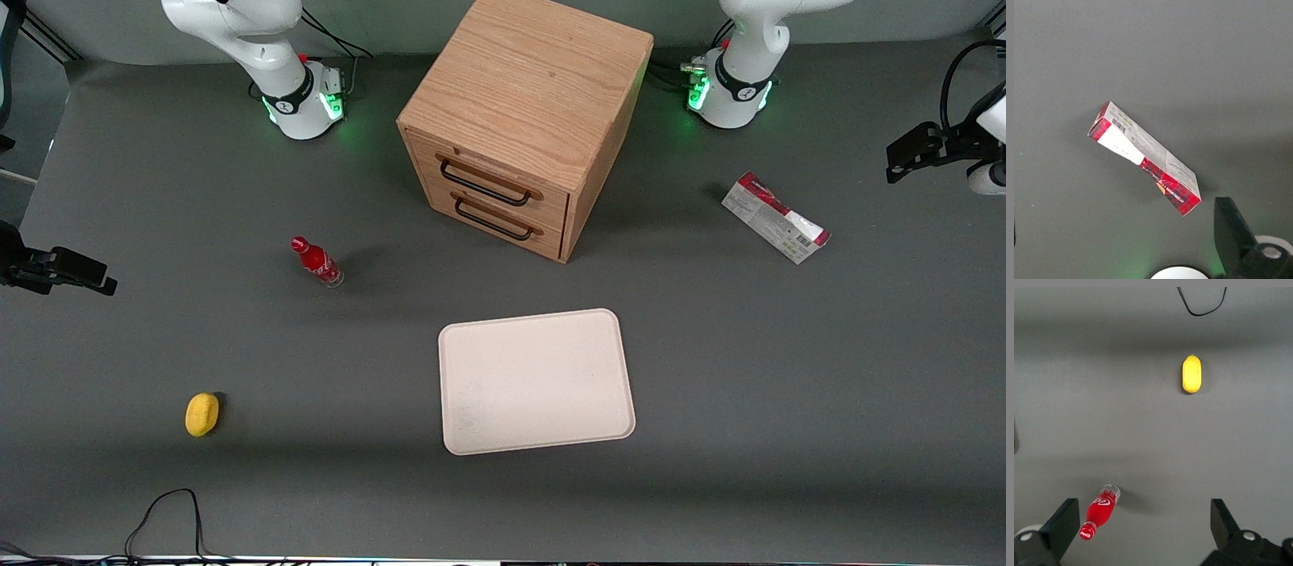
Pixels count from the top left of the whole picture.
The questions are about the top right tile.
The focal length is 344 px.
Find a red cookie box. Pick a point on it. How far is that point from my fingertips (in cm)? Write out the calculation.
Where the fingertips would meet: at (1111, 201), depth ≈ 16.3 cm
Red cookie box: at (1144, 158), depth ≈ 53.2 cm
Ahead = object depth - fingertip depth = 53.2 - 16.3 = 36.9 cm
Right of the fingertips ≈ 2.4 cm
Down from the fingertips ≈ 5.1 cm
Straight-line distance = √(ahead² + right² + down²) = √(36.9² + 2.4² + 5.1²) = 37.3 cm
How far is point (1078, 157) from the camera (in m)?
0.65
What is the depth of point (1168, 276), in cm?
67.8
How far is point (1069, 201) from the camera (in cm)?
68.0
